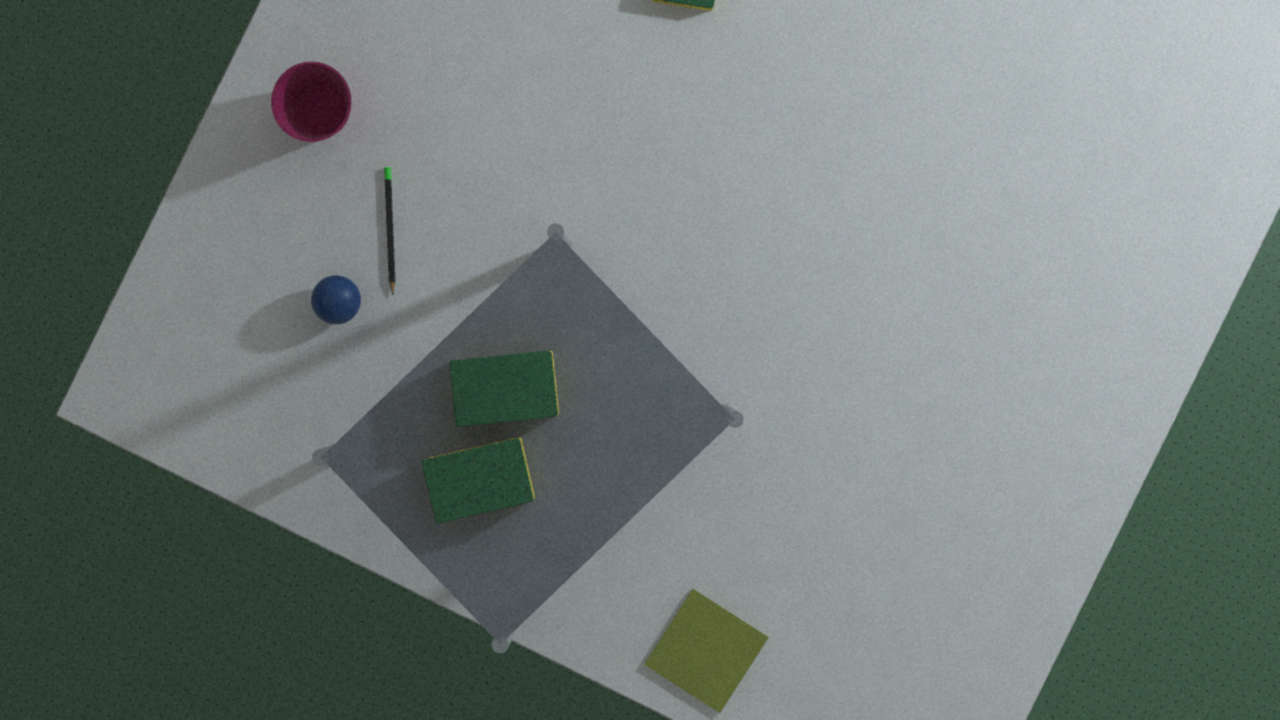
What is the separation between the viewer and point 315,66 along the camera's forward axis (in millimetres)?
2565

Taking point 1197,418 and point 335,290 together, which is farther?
point 1197,418

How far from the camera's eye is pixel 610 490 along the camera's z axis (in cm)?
235.7

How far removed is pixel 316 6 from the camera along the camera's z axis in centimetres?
264.5

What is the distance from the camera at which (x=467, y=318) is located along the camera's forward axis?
7.731 ft

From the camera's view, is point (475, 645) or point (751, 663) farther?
point (475, 645)

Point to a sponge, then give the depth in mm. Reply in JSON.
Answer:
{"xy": [478, 480], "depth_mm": 2326}

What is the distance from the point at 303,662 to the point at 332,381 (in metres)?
0.96

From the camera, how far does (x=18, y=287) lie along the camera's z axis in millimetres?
3489

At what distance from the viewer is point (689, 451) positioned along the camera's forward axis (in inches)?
92.80

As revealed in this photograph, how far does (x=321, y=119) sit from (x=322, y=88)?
0.04 meters

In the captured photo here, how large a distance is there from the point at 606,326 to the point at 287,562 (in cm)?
128.7

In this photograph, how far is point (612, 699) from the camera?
3492mm

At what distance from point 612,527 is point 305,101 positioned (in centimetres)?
65.5

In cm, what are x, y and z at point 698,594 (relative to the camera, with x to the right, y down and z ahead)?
(6.7, 27.0, 264.1)

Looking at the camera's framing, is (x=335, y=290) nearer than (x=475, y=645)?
Yes

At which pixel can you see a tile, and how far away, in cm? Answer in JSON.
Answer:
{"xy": [706, 650], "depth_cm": 264.2}

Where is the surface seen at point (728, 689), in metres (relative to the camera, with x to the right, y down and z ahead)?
(0.102, 0.380, 2.642)

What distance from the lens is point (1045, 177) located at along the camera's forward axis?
264.6cm
